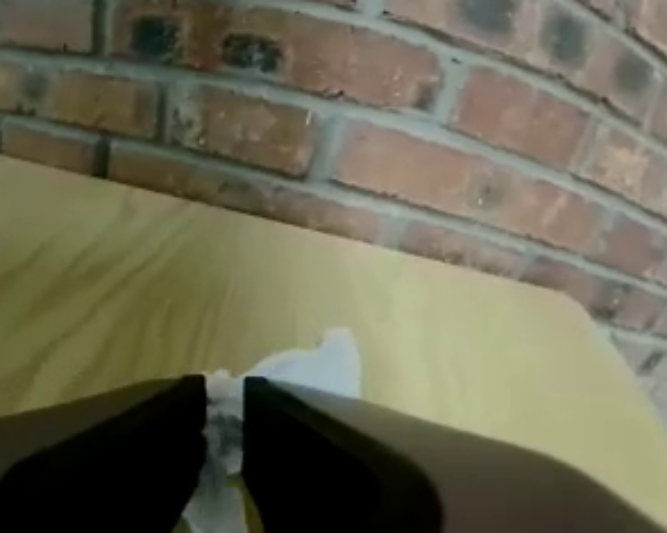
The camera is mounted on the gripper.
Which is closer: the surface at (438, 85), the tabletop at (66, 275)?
The tabletop at (66, 275).
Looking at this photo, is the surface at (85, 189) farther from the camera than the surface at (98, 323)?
Yes
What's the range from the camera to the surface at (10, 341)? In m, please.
Roughly 0.105 m.
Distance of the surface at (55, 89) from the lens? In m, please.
Roughly 0.187 m.
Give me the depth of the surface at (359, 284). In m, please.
I'd say 0.226 m.
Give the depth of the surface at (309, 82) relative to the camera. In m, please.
About 0.209 m.
